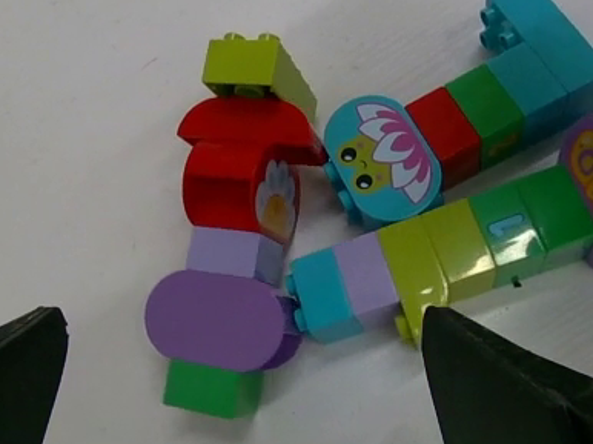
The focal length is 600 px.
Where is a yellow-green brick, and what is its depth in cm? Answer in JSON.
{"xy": [246, 68], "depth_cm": 24.4}
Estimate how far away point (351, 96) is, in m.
0.306
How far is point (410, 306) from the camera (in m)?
0.230
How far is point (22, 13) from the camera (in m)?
0.403
